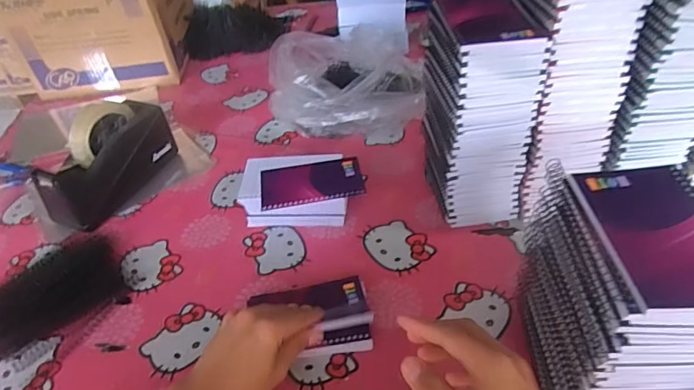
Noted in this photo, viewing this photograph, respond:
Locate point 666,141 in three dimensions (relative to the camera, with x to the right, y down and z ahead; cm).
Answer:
(36.9, -6.2, 55.0)

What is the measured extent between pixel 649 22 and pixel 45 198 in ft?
2.549

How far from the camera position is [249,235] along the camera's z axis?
0.644 metres

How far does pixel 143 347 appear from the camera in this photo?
526 mm

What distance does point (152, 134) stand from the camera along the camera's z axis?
74.6cm

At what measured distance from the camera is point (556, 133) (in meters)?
0.543

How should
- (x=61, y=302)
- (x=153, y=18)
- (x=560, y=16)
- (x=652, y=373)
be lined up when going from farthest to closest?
(x=153, y=18) → (x=61, y=302) → (x=560, y=16) → (x=652, y=373)

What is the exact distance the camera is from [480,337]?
0.332 metres

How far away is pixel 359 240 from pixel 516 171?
0.212 metres

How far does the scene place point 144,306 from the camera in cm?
57.1

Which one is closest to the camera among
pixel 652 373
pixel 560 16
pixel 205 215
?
pixel 652 373

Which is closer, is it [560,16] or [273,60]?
[560,16]

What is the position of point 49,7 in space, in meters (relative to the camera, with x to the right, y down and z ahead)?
(-0.554, -0.349, 0.884)

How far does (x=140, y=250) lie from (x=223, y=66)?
0.538 meters

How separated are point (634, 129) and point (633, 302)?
31.5 centimetres

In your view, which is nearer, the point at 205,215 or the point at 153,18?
the point at 205,215

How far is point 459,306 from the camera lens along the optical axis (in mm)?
532

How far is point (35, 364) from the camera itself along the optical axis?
52.0 centimetres

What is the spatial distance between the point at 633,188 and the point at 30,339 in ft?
2.051

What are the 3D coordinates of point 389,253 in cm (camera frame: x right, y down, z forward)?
(5.4, 7.4, 59.9)

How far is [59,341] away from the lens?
542 mm

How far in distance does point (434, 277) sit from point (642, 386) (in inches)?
9.20

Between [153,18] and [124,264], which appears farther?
[153,18]
